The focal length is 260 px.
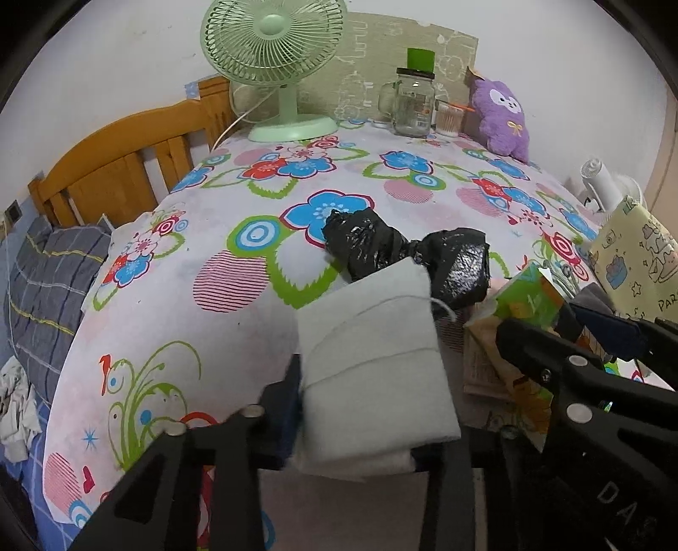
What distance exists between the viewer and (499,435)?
64mm

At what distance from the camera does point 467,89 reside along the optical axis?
0.427m

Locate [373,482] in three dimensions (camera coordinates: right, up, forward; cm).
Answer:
(1.4, -8.2, 9.3)

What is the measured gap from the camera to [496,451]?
60 mm

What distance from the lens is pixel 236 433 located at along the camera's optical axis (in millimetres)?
65

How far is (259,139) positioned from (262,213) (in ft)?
0.882

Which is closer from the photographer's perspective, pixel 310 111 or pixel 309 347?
pixel 309 347

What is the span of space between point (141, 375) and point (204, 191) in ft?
0.745

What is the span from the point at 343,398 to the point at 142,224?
29.0 cm

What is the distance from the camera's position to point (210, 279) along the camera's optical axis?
0.554 ft

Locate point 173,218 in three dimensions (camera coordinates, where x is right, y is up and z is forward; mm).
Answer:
(-177, 82, 224)

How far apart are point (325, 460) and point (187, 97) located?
71.0 cm

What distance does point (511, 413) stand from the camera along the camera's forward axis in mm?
109

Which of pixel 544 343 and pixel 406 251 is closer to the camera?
pixel 544 343

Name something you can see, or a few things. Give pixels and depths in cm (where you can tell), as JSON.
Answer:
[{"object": "orange wooden bed headboard", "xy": [127, 165]}, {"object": "black plastic bag", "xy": [403, 254]}, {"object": "white folded cloth", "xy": [373, 360], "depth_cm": 8.3}]

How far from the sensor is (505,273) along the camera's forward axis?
17.9 centimetres

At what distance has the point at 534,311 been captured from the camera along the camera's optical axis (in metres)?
0.097

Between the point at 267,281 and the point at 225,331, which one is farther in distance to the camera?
the point at 267,281
